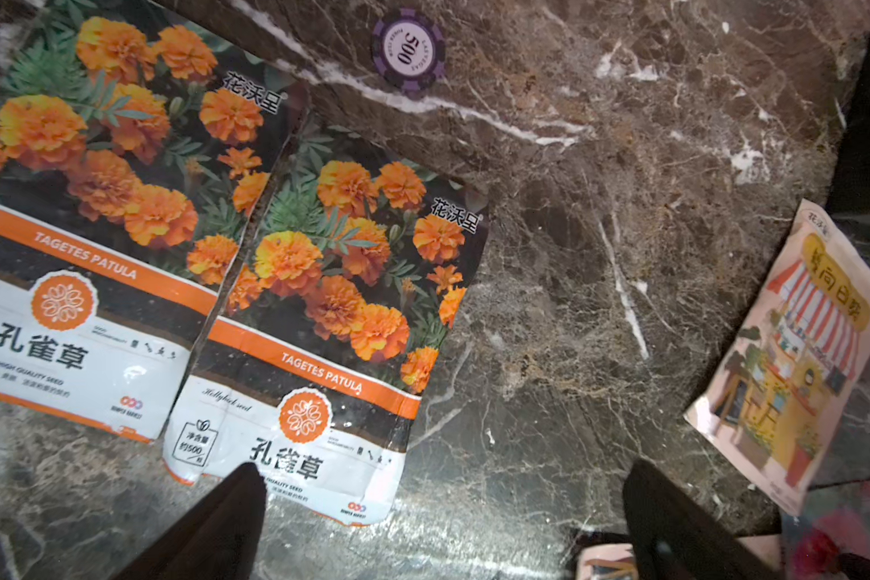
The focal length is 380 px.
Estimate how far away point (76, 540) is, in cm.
17.0
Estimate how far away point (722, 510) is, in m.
0.25
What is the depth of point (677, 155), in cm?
24.3
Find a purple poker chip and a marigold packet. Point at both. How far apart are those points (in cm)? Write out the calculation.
Purple poker chip: at (407, 38), depth ≈ 20.5 cm
Marigold packet: at (311, 370), depth ≈ 18.6 cm
Offset across the image ≈ 16.7 cm
Depth offset = 20.5 - 18.6 = 1.9 cm
Total distance = sqrt(offset across the image^2 + depth offset^2) = sqrt(16.7^2 + 1.9^2) = 16.8 cm
